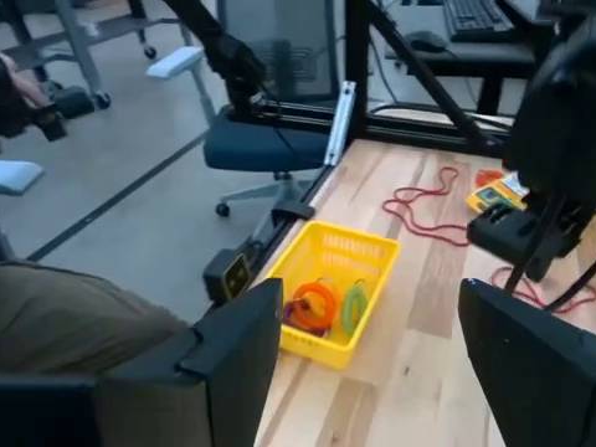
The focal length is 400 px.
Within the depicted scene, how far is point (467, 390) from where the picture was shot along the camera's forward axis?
354 mm

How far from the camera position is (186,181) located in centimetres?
231.2

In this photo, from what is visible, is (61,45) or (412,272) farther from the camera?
(61,45)

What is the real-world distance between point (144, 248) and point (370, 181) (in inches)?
58.53

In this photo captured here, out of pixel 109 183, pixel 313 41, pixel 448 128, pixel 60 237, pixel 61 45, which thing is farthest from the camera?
pixel 61 45

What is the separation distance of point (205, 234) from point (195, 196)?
33.9cm

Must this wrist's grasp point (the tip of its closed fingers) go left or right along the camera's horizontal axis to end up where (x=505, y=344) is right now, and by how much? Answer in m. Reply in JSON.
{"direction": "right", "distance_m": 0.022}

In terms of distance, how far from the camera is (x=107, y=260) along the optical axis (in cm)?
184.0

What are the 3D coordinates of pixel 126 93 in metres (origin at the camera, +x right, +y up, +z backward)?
(-1.426, 1.084, -3.493)

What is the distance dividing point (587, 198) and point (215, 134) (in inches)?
55.76

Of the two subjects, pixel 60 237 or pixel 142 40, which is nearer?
pixel 60 237

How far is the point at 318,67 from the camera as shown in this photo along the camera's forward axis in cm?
173.8

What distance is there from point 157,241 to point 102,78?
2.576 m

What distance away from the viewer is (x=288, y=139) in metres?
0.973

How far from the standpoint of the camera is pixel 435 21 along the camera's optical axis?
1143 mm

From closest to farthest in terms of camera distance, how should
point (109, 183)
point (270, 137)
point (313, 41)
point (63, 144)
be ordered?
point (270, 137) < point (313, 41) < point (109, 183) < point (63, 144)

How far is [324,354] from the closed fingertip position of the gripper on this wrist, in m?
0.275

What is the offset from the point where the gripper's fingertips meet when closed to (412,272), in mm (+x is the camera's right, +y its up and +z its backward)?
(119, -40, -367)

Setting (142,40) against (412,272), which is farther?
(142,40)

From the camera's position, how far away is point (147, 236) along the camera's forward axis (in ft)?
6.371

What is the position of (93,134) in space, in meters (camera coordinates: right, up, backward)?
(-1.401, 0.613, -2.905)

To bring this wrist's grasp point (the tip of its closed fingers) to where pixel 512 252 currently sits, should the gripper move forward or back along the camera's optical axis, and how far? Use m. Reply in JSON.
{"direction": "forward", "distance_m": 0.142}

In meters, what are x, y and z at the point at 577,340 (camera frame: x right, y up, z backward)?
(0.048, -0.020, -0.065)

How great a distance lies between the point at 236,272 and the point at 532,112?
13.14 inches

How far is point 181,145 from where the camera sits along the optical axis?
8.770 feet

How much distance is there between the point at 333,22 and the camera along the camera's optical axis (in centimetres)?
163.5

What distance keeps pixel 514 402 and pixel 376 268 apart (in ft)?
1.268
